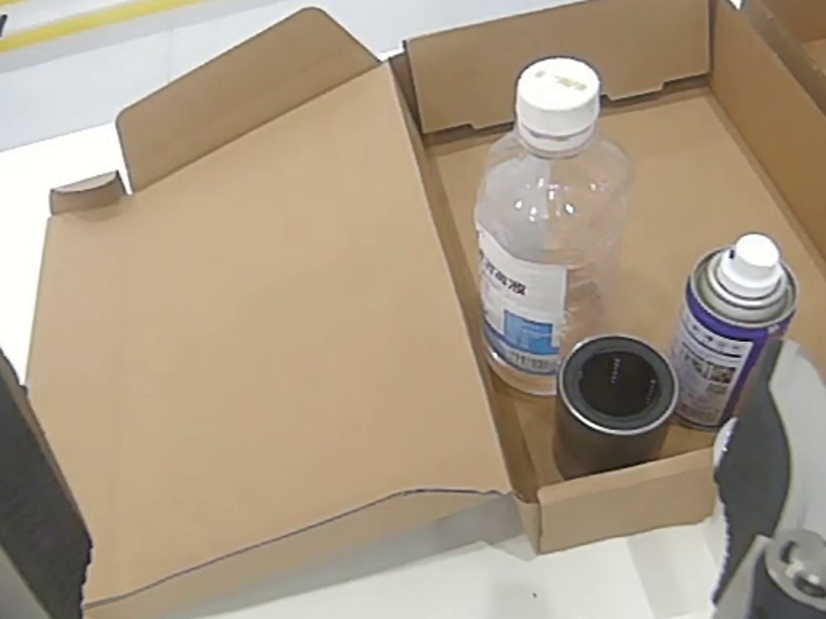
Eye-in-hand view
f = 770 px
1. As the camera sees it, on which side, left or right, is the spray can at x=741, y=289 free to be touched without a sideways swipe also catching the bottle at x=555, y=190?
Right.
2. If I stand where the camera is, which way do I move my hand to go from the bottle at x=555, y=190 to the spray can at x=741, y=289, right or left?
Right.
